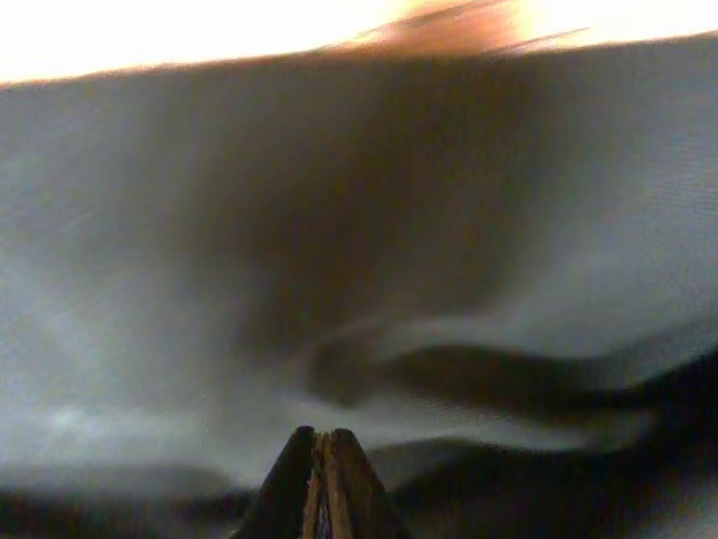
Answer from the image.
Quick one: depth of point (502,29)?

Its depth is about 100 mm.

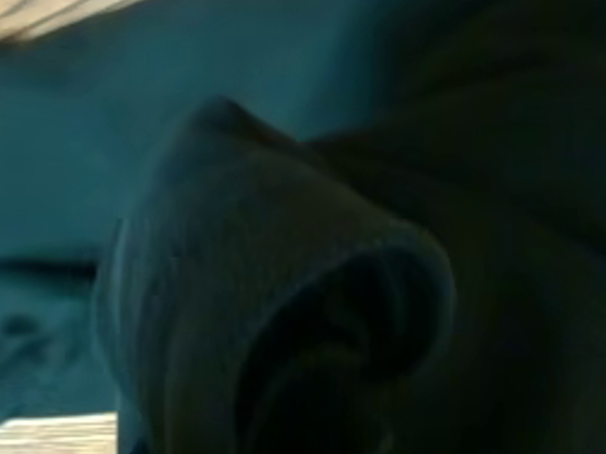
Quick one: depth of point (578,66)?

Its depth is about 189 mm.

